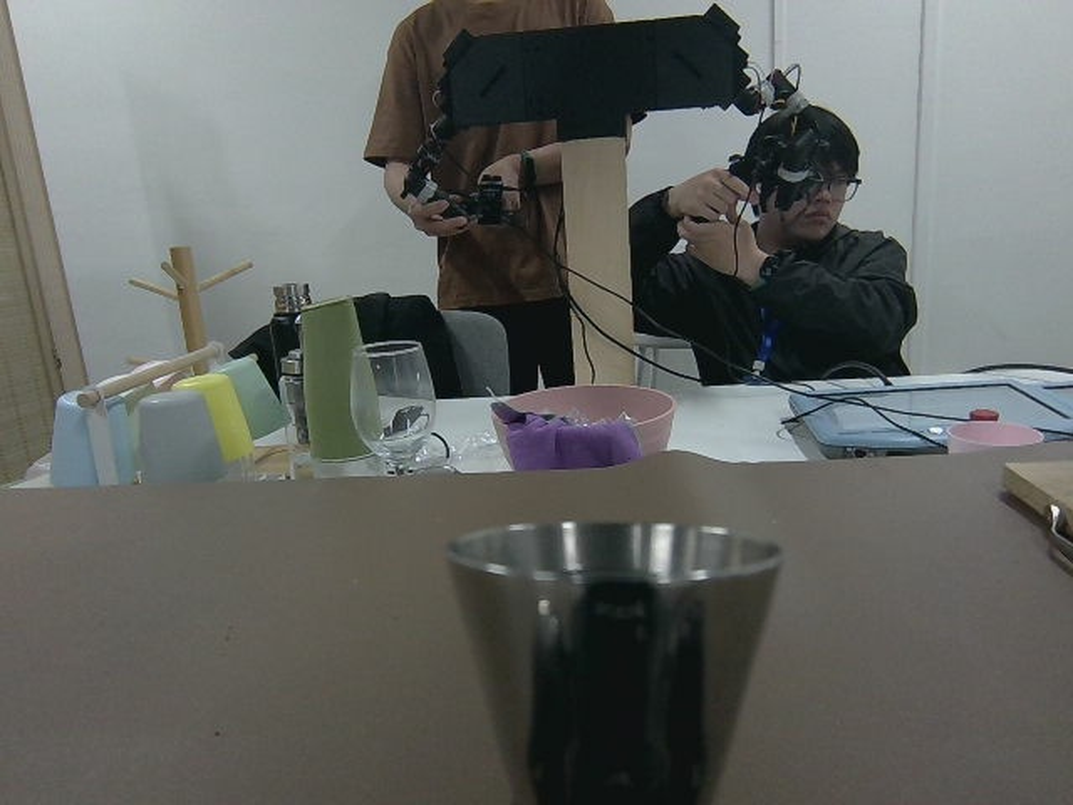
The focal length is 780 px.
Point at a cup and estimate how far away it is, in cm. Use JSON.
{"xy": [616, 629], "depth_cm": 18.9}
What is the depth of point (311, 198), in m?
2.472
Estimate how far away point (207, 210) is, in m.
2.495
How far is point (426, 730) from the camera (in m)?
0.317
